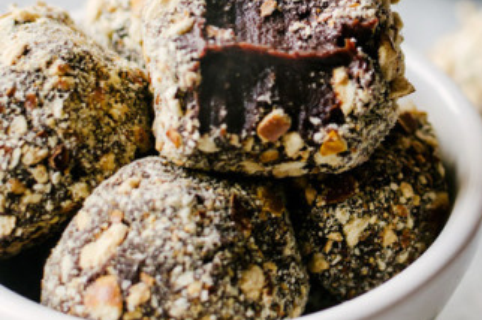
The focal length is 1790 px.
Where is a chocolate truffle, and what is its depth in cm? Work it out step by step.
Position in the image: (271, 65)
Edge pixels: (145, 56), (403, 74)
Span in the image = sqrt((403 - 145)^2 + (74 - 56)^2) = 259 px
Actual span: about 3.4 cm
Depth = focal length * actual span / span in the image = 1790 * 3.4 / 259 = 23.5 cm
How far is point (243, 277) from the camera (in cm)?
23.3
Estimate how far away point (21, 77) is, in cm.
23.8
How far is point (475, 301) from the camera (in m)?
0.292
